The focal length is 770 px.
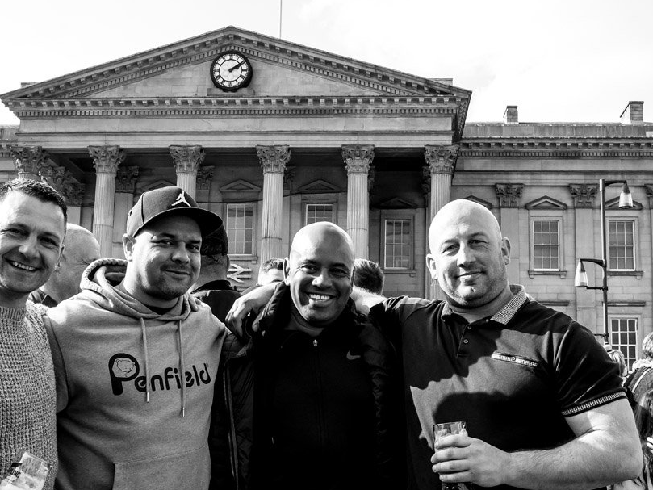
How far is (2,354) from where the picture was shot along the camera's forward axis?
294 cm

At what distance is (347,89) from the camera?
3320 cm

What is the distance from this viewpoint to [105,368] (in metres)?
3.37

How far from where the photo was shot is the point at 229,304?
521 centimetres

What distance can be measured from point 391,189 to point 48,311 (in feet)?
110

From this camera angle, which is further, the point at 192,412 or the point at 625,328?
the point at 625,328

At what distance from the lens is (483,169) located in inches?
1457

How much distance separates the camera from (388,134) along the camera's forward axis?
32470mm

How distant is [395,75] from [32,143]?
1607 cm

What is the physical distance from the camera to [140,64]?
33506 mm

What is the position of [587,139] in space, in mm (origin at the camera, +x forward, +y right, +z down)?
(36374, 12048, -4907)

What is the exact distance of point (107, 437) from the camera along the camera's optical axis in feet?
11.0

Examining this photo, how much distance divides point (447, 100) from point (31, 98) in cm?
1815

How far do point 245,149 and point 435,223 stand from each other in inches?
1183

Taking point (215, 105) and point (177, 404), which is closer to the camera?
point (177, 404)

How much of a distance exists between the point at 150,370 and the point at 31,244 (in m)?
0.79

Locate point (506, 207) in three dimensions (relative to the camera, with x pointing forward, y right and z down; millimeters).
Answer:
(36555, 8408, -1783)

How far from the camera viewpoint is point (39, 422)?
9.91 ft

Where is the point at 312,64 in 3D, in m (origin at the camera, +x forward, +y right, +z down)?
(33.22, -0.61, -7.84)

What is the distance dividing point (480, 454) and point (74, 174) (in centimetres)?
3594

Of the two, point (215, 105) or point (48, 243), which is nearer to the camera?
point (48, 243)
